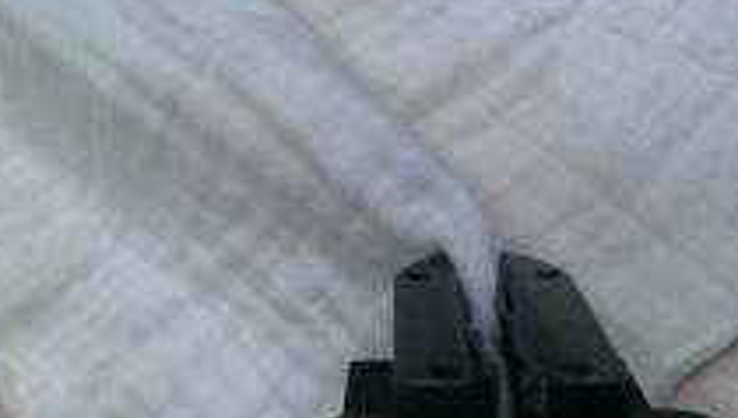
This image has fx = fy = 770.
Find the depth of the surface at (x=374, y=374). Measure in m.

0.087

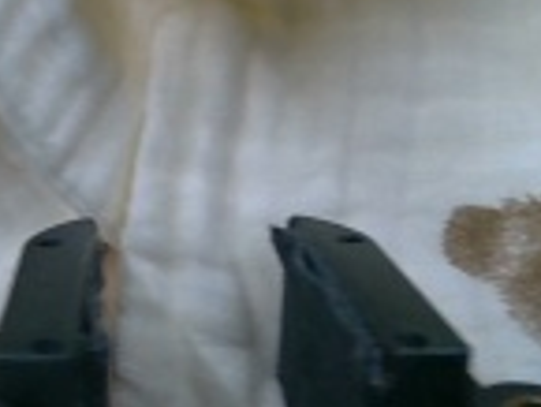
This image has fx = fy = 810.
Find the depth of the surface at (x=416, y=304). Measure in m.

0.077

